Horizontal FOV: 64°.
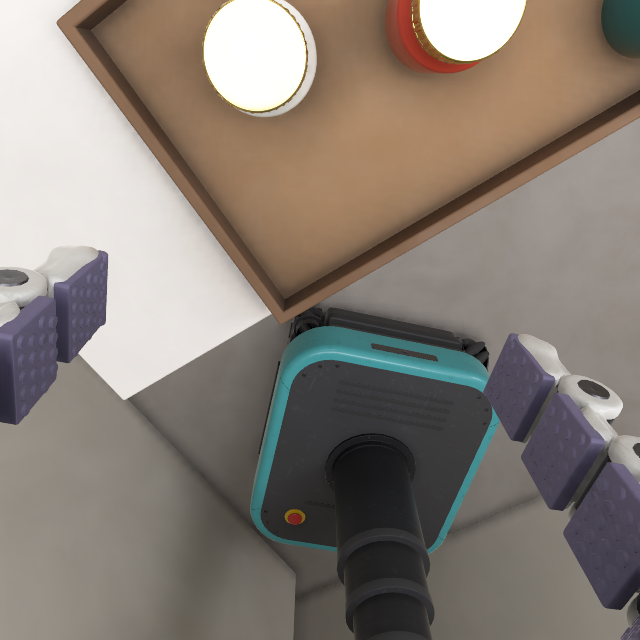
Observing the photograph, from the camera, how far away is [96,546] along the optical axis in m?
1.00

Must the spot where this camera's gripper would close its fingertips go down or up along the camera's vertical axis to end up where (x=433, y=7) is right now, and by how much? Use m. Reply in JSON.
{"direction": "up", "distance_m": 0.137}

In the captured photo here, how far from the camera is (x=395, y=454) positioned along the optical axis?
41.61 inches

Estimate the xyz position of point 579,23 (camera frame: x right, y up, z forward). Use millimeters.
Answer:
(153, 175, 299)

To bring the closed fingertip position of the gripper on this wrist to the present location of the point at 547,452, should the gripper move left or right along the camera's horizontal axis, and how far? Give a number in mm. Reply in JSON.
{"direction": "right", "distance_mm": 58}

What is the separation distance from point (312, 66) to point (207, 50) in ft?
0.18

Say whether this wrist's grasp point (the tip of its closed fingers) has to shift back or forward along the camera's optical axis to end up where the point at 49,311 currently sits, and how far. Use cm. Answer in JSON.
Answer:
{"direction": "back", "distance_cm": 4.1}

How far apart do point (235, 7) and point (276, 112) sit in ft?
0.18

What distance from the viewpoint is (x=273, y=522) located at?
117.6 centimetres

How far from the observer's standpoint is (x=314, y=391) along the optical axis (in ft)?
3.34

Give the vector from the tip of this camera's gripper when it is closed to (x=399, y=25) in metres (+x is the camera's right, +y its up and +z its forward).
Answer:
(0.042, 0.147, 0.101)

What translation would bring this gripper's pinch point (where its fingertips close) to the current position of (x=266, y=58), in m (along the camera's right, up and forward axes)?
(-0.021, 0.119, 0.078)

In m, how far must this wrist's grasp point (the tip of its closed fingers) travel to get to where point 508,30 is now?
0.17

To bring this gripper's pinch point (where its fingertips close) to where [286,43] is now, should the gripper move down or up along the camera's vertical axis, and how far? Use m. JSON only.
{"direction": "up", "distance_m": 0.125}

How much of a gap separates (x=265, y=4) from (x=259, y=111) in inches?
1.70

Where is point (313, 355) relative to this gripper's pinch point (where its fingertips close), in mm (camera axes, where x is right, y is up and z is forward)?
(-10, -67, 836)

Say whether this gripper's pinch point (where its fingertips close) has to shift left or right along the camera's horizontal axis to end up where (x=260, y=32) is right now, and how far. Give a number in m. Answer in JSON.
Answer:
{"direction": "left", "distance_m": 0.023}

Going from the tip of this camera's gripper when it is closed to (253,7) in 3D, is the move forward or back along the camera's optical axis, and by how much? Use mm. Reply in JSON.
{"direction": "forward", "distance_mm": 70}

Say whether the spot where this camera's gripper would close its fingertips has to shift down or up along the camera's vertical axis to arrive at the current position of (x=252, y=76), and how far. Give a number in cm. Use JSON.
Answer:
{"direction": "up", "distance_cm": 11.3}

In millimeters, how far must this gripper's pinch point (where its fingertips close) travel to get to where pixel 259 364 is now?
1133
